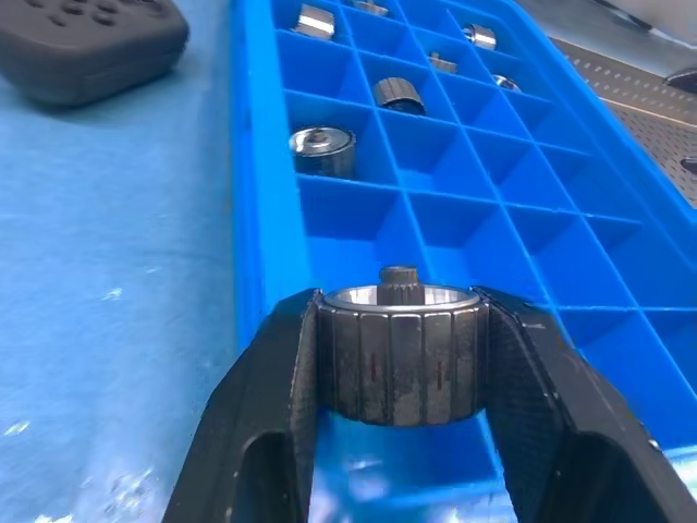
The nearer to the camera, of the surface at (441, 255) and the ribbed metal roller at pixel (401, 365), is the ribbed metal roller at pixel (401, 365).
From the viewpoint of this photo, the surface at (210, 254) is 17.4 cm away.
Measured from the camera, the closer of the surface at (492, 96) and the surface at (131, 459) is the surface at (131, 459).
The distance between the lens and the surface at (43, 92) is 18.4 cm.
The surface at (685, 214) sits 20.7 cm from the camera.
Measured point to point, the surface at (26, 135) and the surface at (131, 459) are 14.7 cm apart.
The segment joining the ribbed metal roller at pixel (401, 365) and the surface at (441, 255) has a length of 13.8 cm.
